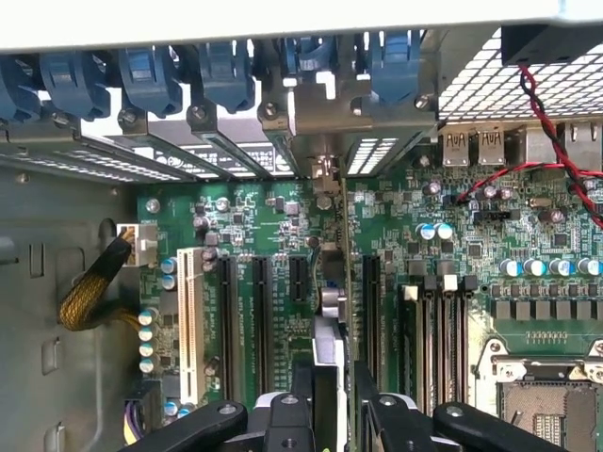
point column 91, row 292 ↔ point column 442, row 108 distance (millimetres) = 163
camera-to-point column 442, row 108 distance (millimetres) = 153
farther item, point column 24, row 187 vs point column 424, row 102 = point column 24, row 187
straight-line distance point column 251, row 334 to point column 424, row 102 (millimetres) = 163
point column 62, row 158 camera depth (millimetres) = 133
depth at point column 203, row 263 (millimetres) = 211
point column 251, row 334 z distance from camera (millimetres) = 215
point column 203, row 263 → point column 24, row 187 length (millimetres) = 92
